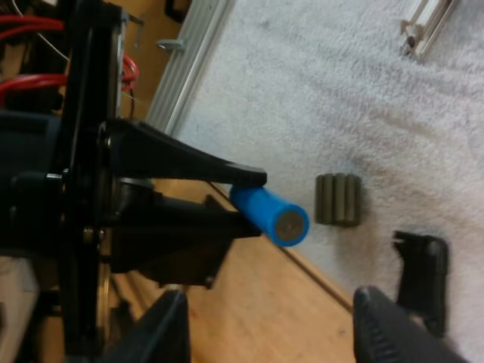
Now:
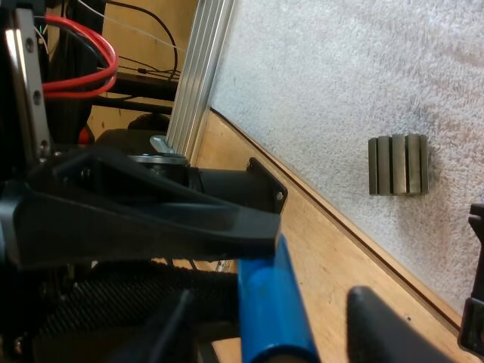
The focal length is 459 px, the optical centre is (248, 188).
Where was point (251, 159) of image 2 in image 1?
[207, 195]
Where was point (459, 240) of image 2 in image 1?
[384, 262]
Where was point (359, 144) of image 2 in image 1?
[306, 184]
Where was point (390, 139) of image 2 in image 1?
[333, 177]
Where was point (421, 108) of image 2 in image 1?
[357, 158]
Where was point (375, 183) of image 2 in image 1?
[320, 211]
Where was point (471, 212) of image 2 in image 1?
[396, 237]
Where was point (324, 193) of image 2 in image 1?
hidden
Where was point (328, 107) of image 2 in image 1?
[282, 153]
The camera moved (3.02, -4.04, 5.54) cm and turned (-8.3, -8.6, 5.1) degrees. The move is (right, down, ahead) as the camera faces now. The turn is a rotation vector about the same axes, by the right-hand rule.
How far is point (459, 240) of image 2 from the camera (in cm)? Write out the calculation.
In image 1: (384, 262)
Lens distortion: small
Corrected for the turn = (384, 262) rotated by (8.3, 8.6, -5.1) degrees = (464, 181)
Parallax in y = 181 - 240 = -59 px
Pixels from centre = 181 - 188 = -7 px
Depth = (focal length * move down - pixels from centre * move ahead) / parallax = (459 * (-4.04) - (-7) * 5.54) / (-59) = (-1854.36 - (-38.78)) / (-59) = -1815.58 / (-59) = 30.8 cm
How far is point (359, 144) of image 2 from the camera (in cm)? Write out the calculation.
In image 1: (306, 184)
Lens distortion: small
Corrected for the turn = (306, 184) rotated by (8.3, 8.6, -5.1) degrees = (375, 107)
Parallax in y = 107 - 144 = -37 px
Pixels from centre = 107 - 188 = -81 px
Depth = (focal length * move down - pixels from centre * move ahead) / parallax = (459 * (-4.04) - (-81) * 5.54) / (-37) = (-1854.36 - (-448.74)) / (-37) = -1405.62 / (-37) = 38.0 cm
